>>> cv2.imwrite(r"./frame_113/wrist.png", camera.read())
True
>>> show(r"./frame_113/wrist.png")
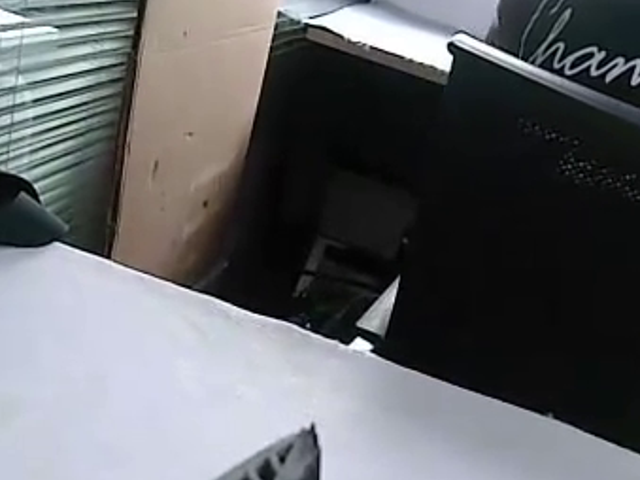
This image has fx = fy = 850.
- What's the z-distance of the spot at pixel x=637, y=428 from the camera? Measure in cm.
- About 64.0 centimeters.
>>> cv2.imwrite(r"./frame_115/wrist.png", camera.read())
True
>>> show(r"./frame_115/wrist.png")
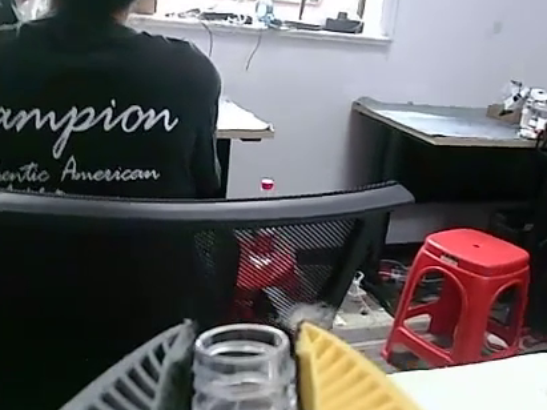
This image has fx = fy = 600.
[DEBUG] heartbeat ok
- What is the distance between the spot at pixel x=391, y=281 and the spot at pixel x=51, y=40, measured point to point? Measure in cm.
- About 173.7 centimeters.
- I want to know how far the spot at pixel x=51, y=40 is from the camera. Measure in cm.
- About 83.0 centimeters.
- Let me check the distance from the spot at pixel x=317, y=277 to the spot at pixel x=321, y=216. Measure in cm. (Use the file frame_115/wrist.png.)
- About 14.1 centimeters.
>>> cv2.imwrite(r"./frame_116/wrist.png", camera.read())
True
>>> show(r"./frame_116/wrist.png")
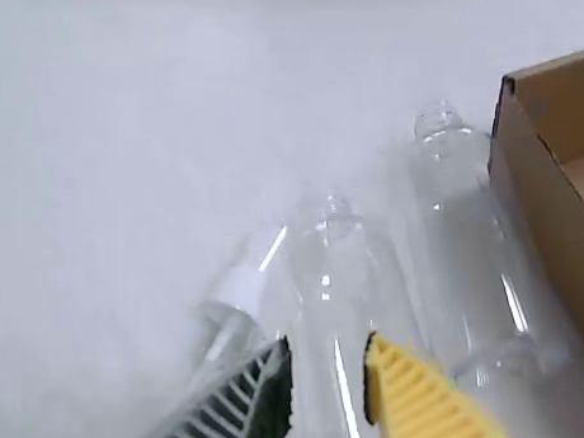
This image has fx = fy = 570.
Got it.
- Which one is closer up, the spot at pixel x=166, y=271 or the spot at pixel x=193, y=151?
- The spot at pixel x=166, y=271.
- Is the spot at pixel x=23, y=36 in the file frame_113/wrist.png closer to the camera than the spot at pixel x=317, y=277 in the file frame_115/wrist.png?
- Nope.
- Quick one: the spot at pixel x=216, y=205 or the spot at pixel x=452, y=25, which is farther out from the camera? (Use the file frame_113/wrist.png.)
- The spot at pixel x=452, y=25.
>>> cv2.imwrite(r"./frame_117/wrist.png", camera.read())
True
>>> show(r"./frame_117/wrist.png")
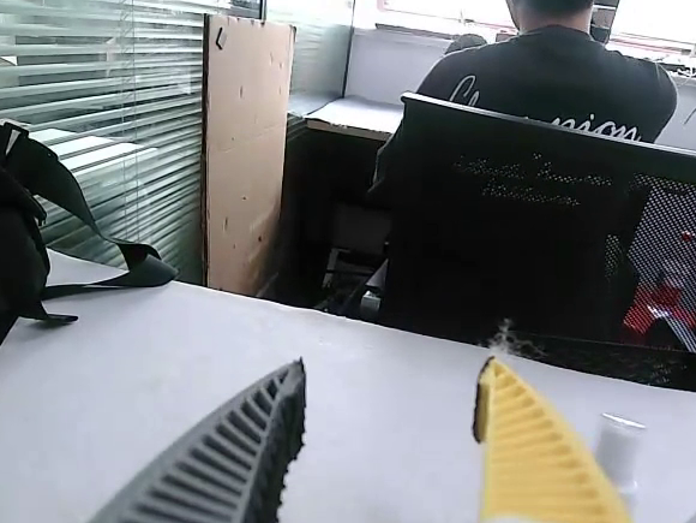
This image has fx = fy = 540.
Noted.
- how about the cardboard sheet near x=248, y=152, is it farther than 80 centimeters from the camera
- Yep.
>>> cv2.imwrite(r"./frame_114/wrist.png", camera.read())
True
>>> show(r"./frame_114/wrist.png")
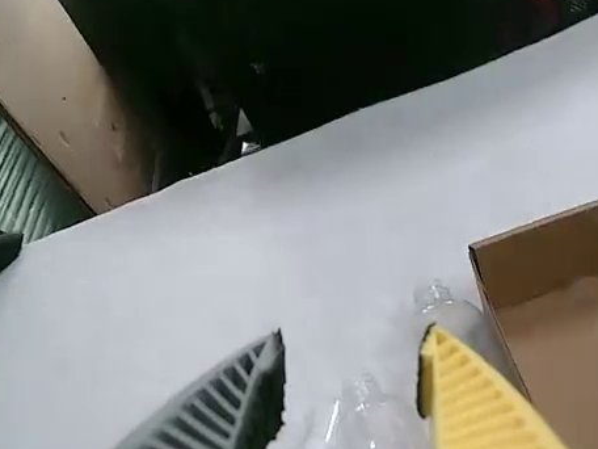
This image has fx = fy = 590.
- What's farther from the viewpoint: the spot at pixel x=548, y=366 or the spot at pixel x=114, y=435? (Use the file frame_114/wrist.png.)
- The spot at pixel x=114, y=435.
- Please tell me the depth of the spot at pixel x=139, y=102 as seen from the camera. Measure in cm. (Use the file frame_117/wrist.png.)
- About 86.1 centimeters.
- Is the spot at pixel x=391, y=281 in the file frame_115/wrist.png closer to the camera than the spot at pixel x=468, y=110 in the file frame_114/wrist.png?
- Nope.
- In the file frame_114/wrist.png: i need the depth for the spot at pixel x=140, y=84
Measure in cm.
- About 163.2 centimeters.
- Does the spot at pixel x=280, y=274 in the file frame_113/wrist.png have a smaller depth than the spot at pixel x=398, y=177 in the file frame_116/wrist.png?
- Nope.
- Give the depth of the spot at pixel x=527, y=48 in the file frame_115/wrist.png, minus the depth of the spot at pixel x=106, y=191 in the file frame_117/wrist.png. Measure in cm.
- 159.7 centimeters.
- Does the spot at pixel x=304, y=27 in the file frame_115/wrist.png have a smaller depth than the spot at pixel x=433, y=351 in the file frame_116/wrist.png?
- Nope.
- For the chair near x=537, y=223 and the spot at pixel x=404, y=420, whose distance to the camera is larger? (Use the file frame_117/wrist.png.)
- The chair near x=537, y=223.
